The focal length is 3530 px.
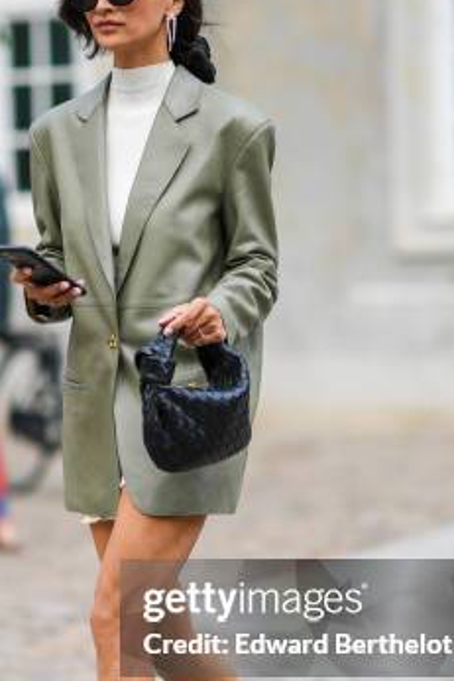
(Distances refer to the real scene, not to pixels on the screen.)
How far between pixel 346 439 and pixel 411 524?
5.71 m

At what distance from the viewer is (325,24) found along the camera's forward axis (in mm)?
21355

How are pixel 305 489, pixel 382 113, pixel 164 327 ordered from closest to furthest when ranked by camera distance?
1. pixel 164 327
2. pixel 305 489
3. pixel 382 113

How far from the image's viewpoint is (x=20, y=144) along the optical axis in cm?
2297

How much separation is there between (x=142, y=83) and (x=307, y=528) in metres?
8.72

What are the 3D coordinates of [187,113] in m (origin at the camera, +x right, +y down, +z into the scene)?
(-0.07, -0.42, 6.62)

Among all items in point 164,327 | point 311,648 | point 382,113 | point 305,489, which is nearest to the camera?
point 164,327

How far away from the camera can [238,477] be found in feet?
21.9

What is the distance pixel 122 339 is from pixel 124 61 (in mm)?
547

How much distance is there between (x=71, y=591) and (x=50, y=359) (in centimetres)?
442

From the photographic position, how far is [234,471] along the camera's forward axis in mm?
6622

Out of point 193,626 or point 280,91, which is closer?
point 193,626

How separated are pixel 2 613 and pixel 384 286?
9.28 meters

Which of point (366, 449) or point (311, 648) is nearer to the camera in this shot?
point (311, 648)

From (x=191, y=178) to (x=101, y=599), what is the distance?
31.4 inches

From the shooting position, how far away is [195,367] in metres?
6.48

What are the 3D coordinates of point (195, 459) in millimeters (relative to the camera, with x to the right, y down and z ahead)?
(-56, 212, 6281)

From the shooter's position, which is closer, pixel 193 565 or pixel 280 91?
pixel 193 565

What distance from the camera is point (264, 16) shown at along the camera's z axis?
2143 centimetres

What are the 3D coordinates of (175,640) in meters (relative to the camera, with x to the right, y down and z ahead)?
(-0.10, 0.58, 6.79)

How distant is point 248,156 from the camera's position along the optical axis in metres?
6.60

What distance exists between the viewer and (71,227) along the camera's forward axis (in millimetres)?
6661

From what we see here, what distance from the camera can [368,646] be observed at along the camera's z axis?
9516mm
